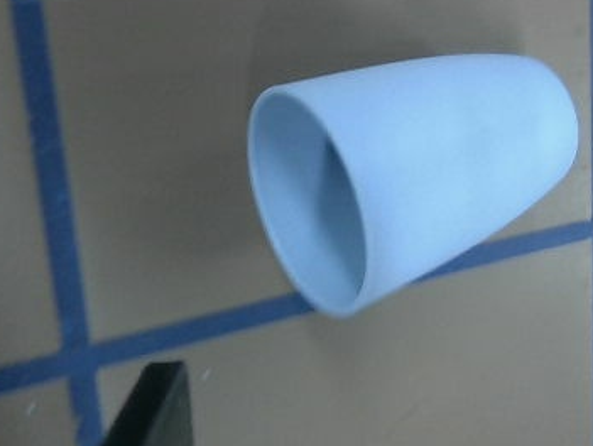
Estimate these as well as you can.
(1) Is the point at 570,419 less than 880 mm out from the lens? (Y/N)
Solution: Y
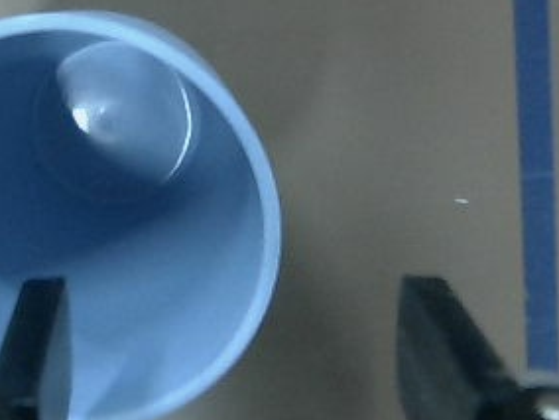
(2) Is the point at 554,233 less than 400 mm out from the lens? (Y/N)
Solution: Y
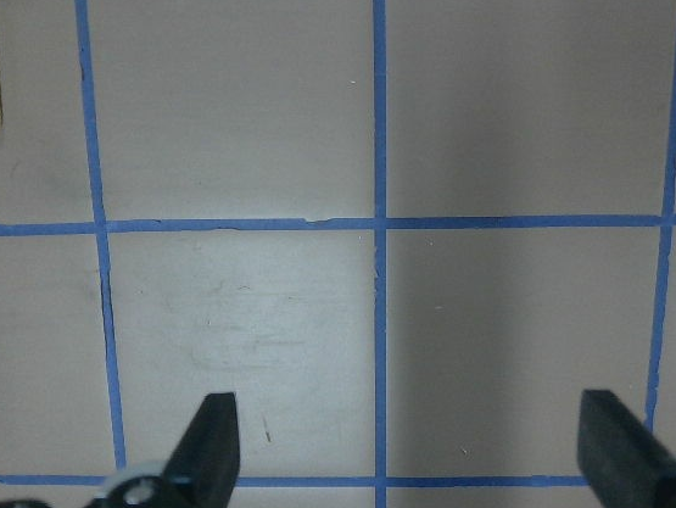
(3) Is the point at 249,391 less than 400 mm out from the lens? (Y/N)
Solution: N
